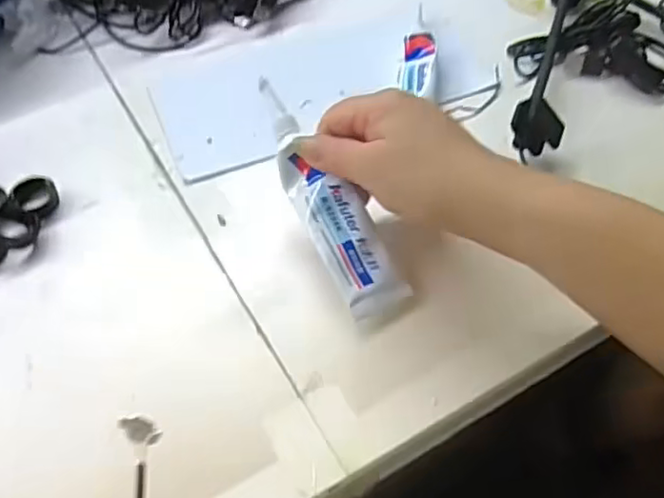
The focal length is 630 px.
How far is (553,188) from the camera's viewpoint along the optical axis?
0.969ft

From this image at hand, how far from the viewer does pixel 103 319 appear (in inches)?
13.95

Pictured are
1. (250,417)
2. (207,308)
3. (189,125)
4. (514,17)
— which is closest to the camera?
(250,417)

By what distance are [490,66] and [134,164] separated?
268 millimetres

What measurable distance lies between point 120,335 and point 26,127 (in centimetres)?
20.3

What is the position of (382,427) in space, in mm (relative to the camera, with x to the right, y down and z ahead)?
(25, 87, 307)

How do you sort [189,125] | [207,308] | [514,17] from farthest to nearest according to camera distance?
[514,17] > [189,125] > [207,308]

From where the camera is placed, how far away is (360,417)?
0.31 meters

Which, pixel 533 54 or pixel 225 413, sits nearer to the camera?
pixel 225 413

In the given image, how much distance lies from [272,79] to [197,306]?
0.20 meters

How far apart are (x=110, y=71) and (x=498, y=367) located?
0.36 metres

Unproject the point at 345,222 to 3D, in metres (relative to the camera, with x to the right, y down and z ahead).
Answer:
(0.007, -0.015, 0.352)

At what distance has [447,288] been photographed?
0.35 meters

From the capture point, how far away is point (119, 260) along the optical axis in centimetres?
38.1

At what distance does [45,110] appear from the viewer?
18.40 inches

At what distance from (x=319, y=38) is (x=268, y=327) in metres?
0.27

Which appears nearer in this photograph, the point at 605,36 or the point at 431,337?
the point at 431,337

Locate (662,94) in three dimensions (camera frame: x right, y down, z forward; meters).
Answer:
(0.237, -0.111, 0.454)

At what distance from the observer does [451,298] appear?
34.9 centimetres

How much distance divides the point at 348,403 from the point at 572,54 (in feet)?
1.06

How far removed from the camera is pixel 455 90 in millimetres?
457

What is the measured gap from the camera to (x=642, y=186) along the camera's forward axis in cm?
38.5

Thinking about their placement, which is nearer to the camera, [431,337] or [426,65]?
[431,337]
